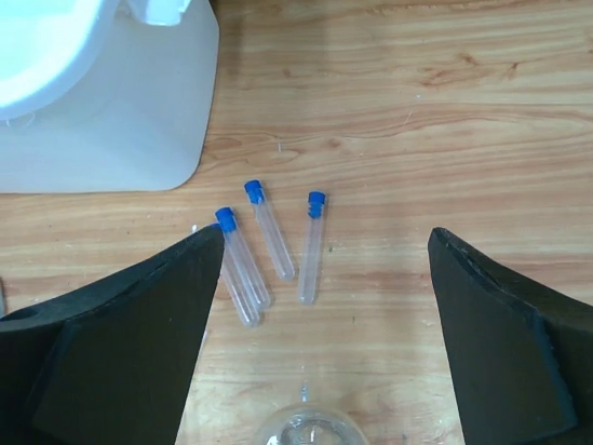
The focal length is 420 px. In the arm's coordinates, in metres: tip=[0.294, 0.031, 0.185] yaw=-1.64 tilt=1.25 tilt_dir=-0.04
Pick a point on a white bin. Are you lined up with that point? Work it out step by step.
White bin: pixel (109, 26)
Spot straight below the gripper: (353, 296)
Offset right in the picture: about -0.104 m
Offset up in the picture: about 0.104 m
Picture right, in the arm's axes = (cos(yaw), sin(yaw)) = (cos(-1.64), sin(-1.64)) = (-0.069, -0.998)
Picture up, in the arm's axes = (-sin(yaw), cos(yaw)) = (0.998, -0.069)
Move = offset right * picture right + offset up * picture up = -0.104 * (-0.069, -0.998) + 0.104 * (0.998, -0.069) = (0.111, 0.097) m
New position = tip + move = (0.294, 0.031) + (0.111, 0.097) = (0.405, 0.128) m
Distance to move = sqrt(0.111^2 + 0.097^2) = 0.147 m
Lined up (within 0.02 m)? 0.147 >= 0.02, so no
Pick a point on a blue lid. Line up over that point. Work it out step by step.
Blue lid: pixel (224, 215)
Spot straight below the gripper: (353, 296)
Offset right in the picture: about -0.100 m
Offset up in the picture: about 0.061 m
Picture right, in the arm's axes = (cos(yaw), sin(yaw)) = (cos(-1.64), sin(-1.64)) = (-0.069, -0.998)
Picture up, in the arm's axes = (-sin(yaw), cos(yaw)) = (0.998, -0.069)
Move = offset right * picture right + offset up * picture up = -0.100 * (-0.069, -0.998) + 0.061 * (0.998, -0.069) = (0.068, 0.096) m
New position = tip + move = (0.294, 0.031) + (0.068, 0.096) = (0.362, 0.127) m
Distance to move = sqrt(0.068^2 + 0.096^2) = 0.118 m
Already lined up (within 0.02 m)? 0.118 >= 0.02, so no
